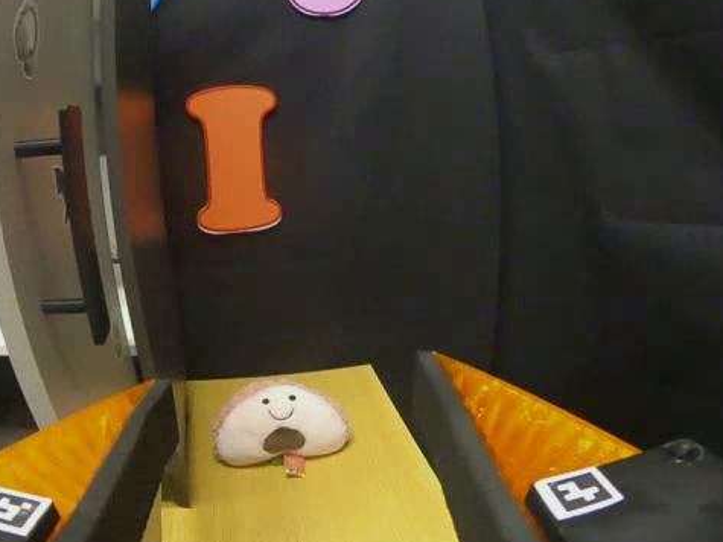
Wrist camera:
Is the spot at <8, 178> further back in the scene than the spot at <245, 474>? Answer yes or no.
no
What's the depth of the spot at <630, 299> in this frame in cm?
~46.2 cm
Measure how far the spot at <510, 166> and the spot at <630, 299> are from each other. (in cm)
~22.1 cm
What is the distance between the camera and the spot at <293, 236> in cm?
~49.1 cm
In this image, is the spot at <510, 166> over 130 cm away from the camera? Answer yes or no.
no
